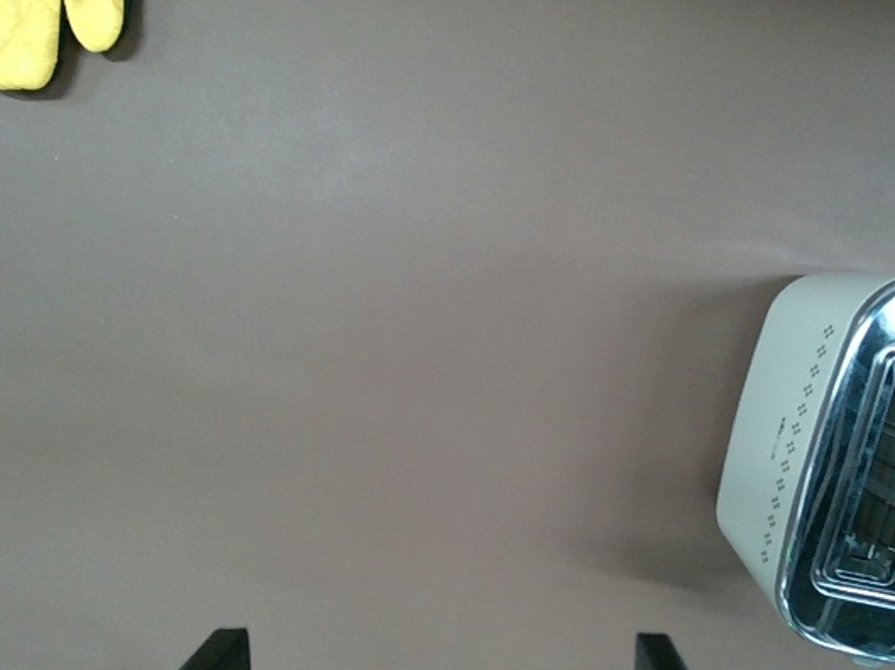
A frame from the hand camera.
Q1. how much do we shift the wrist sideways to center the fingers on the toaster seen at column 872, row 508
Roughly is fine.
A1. 26 centimetres to the right

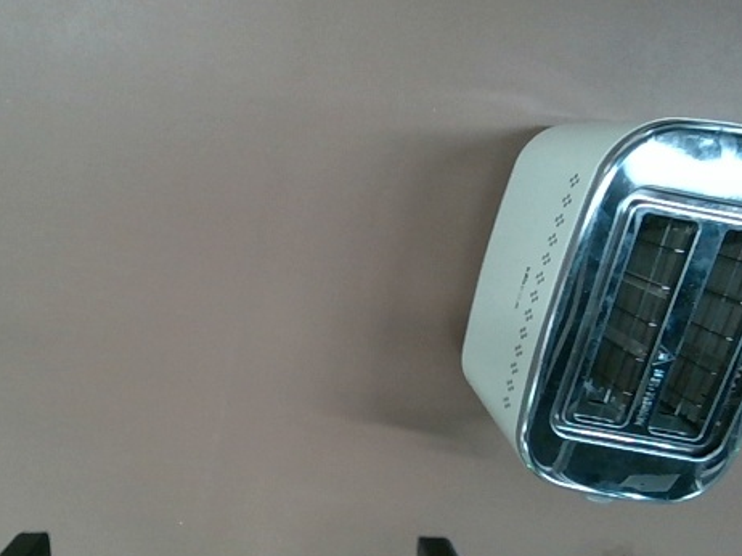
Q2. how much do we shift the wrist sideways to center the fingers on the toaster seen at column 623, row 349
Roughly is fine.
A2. 25 centimetres to the right

